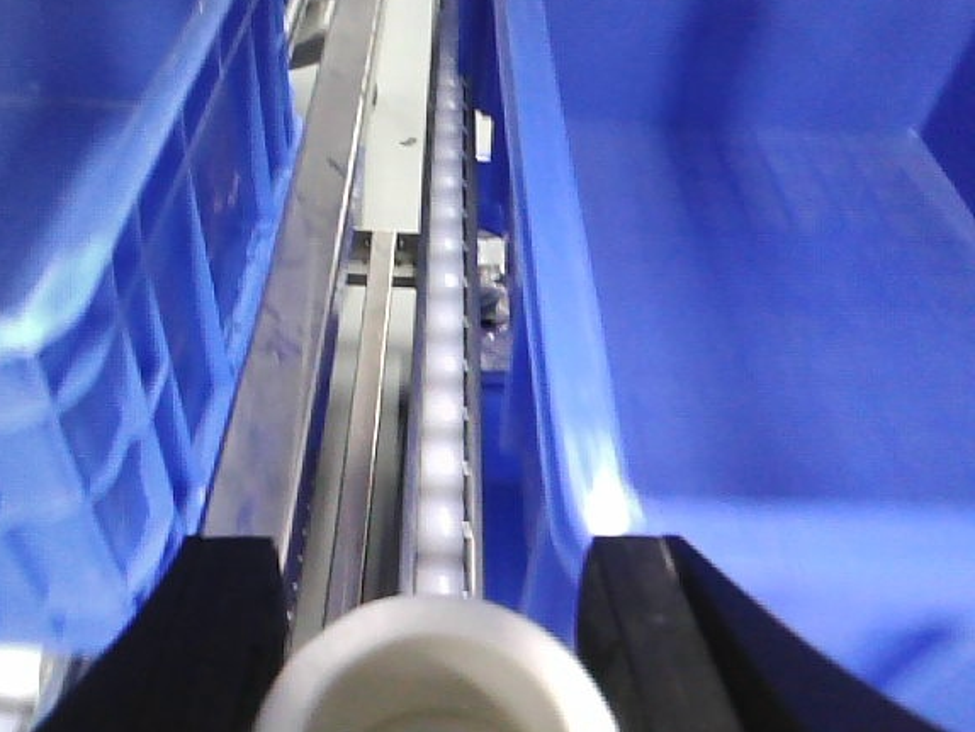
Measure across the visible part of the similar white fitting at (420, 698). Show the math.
Real size ≈ 3.4 cm
Edge pixels: (265, 698), (603, 698)
Apparent size = 603 - 265 = 338 px
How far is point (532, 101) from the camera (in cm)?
30.9
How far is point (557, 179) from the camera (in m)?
0.27
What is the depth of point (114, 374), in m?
0.27
